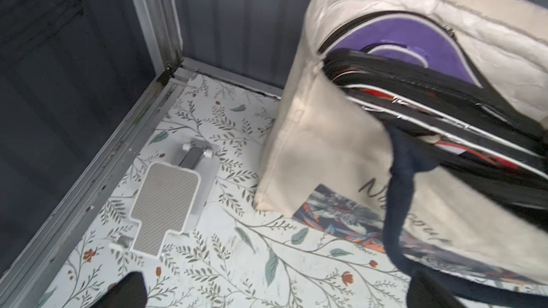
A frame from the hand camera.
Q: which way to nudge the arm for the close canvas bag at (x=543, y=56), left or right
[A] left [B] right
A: B
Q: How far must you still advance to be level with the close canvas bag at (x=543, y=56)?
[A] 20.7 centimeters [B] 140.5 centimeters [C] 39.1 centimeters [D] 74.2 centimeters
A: A
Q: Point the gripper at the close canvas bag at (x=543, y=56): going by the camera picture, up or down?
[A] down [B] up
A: B
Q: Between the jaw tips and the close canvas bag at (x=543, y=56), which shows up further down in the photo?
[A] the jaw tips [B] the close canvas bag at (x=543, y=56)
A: A
